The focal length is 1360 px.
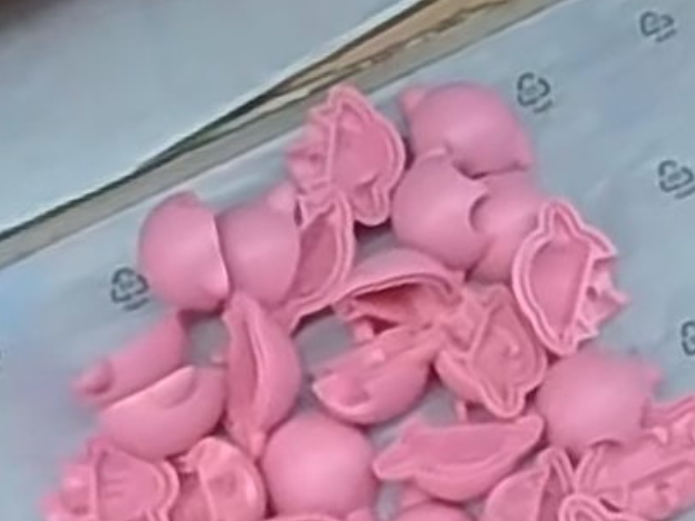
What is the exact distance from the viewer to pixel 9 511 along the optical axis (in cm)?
33.5

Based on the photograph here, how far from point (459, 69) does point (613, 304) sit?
0.272 feet

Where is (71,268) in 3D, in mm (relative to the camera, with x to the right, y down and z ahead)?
(-67, 2, 360)

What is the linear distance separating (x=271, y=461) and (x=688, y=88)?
0.144 meters

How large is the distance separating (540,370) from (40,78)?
0.492 feet

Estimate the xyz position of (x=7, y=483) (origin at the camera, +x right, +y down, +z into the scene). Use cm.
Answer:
(-7.8, 5.3, 33.8)

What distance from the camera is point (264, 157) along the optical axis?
36.3cm

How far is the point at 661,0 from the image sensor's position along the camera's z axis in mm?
363

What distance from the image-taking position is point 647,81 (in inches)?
13.98

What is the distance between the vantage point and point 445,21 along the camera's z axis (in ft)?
1.190

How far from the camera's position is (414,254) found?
1.075ft

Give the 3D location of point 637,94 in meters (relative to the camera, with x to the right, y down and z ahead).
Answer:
(0.077, -0.044, 0.354)

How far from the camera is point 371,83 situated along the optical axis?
1.193 feet

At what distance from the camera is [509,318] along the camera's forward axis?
0.330m

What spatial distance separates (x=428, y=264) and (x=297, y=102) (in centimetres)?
6.3

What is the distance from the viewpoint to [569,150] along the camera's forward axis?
354 millimetres
